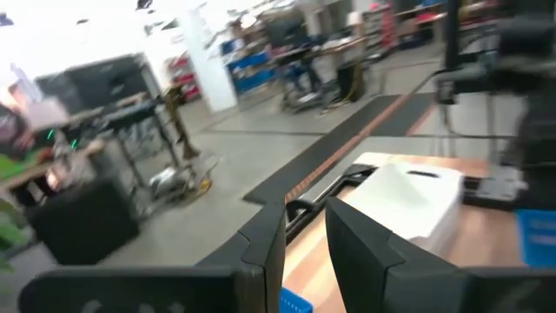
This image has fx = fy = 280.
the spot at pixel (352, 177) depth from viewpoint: 71 centimetres
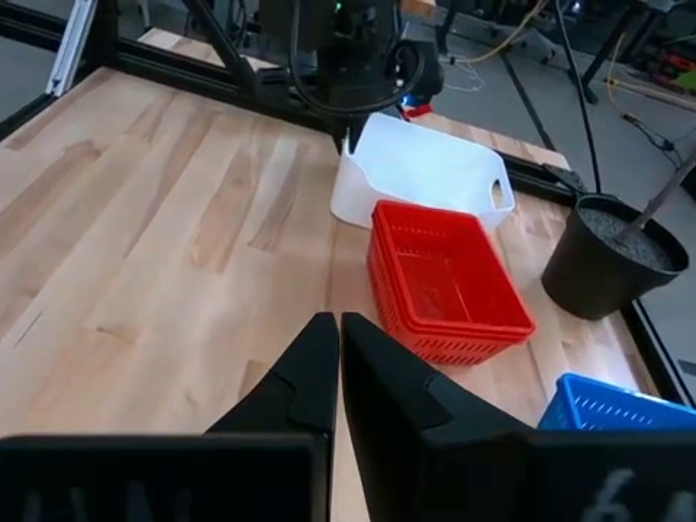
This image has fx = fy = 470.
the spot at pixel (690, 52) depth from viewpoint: 413 centimetres
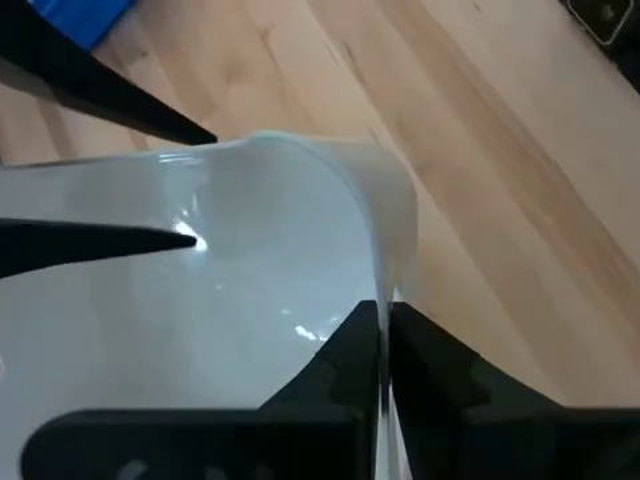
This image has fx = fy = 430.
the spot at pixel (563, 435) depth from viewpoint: 3 centimetres
